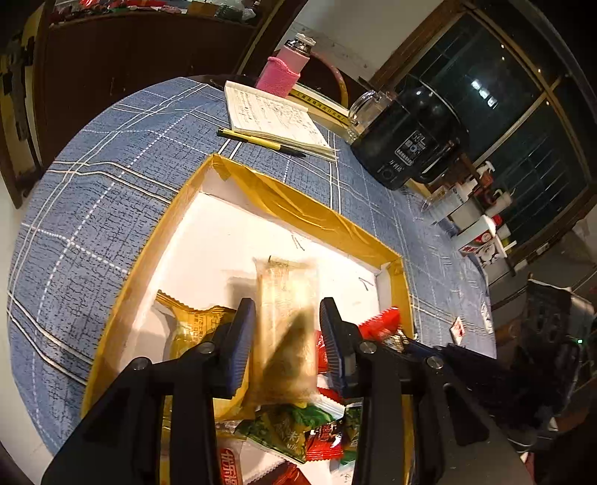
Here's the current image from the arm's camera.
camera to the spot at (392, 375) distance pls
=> Somewhere near 60 mm.
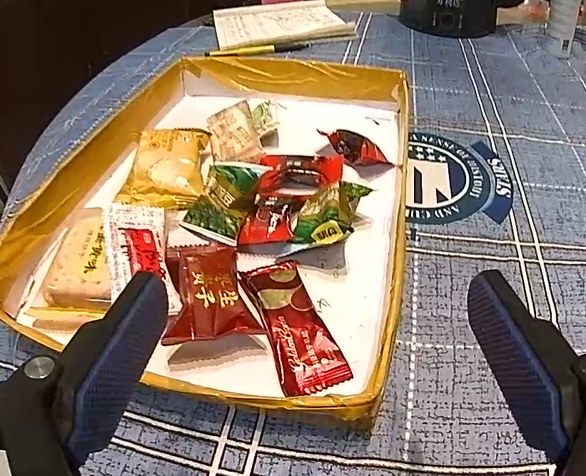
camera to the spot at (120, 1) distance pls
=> Somewhere near 1197 mm.
